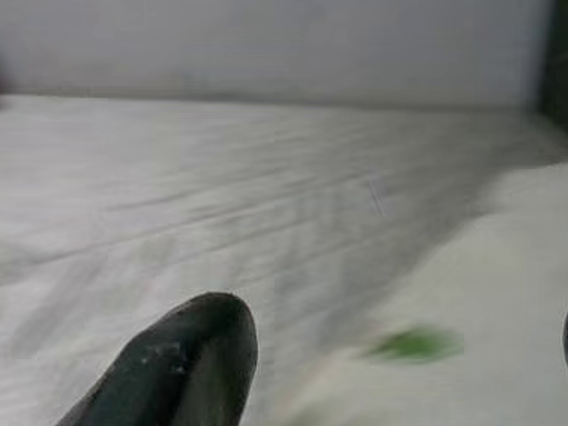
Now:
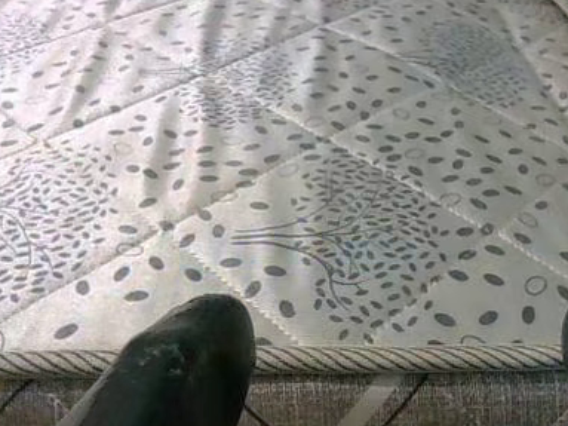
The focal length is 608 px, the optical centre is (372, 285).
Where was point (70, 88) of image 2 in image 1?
out of view
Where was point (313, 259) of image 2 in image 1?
out of view
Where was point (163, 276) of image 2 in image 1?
out of view
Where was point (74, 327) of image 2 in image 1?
out of view
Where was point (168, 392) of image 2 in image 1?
on the gripper
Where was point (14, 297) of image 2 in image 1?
out of view
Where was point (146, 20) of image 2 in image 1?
hidden
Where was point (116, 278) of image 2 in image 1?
out of view
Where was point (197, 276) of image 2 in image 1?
out of view
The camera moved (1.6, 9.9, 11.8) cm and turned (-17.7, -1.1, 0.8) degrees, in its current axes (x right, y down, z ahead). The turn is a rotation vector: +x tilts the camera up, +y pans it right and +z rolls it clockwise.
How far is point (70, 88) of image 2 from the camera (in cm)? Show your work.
Match in image 1: out of view, so can't triangulate
Estimated depth ≈ 34.1 cm
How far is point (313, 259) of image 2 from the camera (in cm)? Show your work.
Match in image 1: out of view, so can't triangulate
Estimated depth ≈ 25.5 cm
